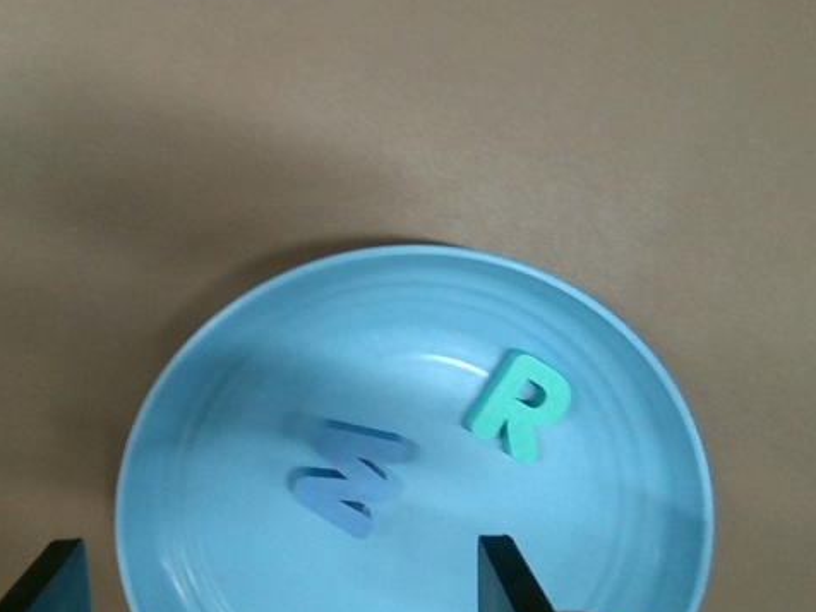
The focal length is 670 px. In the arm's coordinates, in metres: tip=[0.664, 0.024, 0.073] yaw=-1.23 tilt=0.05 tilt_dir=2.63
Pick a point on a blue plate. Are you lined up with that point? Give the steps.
Blue plate: pixel (268, 609)
Spot straight below the gripper: (303, 442)
Gap right in the picture ≈ -0.014 m
Gap up in the picture ≈ -0.064 m
Picture right, in the arm's axes = (cos(yaw), sin(yaw)) = (cos(-1.23), sin(-1.23)) = (0.334, -0.942)
Picture up, in the arm's axes = (-sin(yaw), cos(yaw)) = (0.942, 0.334)
Move = gap right × picture right + gap up × picture up = -0.014 × (0.334, -0.942) + (-0.064) × (0.942, 0.334) = (-0.065, -0.008) m
Target = tip + move = (0.664, 0.024) + (-0.065, -0.008) = (0.599, 0.016) m
Distance to move = √((-0.065)² + (-0.008)²) = 0.065 m
Lined up (within 0.02 m)? 0.065 ≥ 0.02, so no
